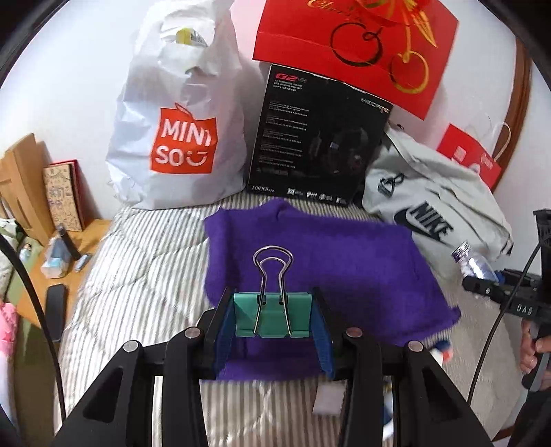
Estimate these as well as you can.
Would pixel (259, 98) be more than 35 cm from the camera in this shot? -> No.
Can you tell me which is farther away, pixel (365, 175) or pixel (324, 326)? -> The more distant is pixel (365, 175).
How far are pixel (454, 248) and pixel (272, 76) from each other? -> Approximately 42.4 cm.
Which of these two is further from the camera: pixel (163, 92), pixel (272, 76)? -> Pixel (272, 76), it's more distant.
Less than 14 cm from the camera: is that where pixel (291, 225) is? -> No.
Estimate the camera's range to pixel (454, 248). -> The camera is 29.0 cm from pixel (454, 248).
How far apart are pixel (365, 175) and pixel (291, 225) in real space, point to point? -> Roughly 20.7 cm.
